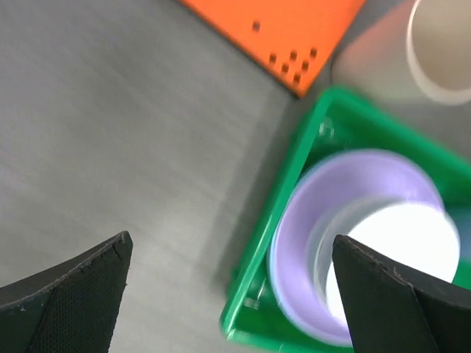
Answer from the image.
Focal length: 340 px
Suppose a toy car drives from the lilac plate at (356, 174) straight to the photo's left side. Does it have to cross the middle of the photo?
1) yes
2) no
1) yes

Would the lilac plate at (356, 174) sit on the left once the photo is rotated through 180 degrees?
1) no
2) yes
2) yes

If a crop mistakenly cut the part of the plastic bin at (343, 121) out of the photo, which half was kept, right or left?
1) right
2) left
2) left

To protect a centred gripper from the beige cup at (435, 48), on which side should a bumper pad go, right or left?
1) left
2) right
2) right

